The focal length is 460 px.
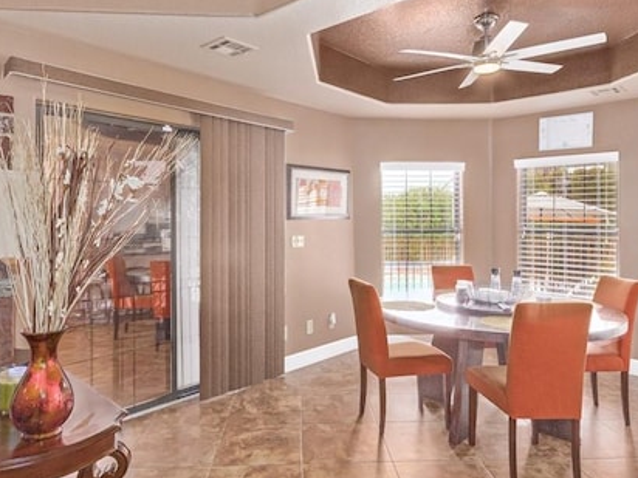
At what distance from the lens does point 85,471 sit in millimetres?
1624

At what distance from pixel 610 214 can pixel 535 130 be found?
3.60 ft

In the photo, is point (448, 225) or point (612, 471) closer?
point (612, 471)

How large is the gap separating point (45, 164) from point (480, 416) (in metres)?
3.22

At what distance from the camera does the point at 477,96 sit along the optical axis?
14.9ft

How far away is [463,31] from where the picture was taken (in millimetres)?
3512

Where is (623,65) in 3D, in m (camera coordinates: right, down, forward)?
(2.44, -1.40, 3.70)

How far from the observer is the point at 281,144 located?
4.14m

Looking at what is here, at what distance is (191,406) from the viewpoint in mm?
3550

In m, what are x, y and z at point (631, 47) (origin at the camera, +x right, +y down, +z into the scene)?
(2.45, -1.52, 3.63)

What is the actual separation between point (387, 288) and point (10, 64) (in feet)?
12.9

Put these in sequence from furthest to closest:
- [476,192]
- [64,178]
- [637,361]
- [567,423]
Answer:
[476,192] > [637,361] > [567,423] > [64,178]

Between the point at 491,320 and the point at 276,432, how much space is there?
157 centimetres

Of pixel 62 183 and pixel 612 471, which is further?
pixel 612 471

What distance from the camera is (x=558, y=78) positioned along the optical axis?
4.12 metres

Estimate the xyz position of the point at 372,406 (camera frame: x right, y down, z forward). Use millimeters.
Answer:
(403, 1265, 3593)

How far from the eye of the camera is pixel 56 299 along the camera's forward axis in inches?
54.9

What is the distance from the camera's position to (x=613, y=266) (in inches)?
176

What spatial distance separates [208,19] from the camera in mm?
2544

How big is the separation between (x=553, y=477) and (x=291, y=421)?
5.32ft

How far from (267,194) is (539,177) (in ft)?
9.48

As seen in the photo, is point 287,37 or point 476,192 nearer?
point 287,37

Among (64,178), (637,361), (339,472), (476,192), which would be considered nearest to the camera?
(64,178)
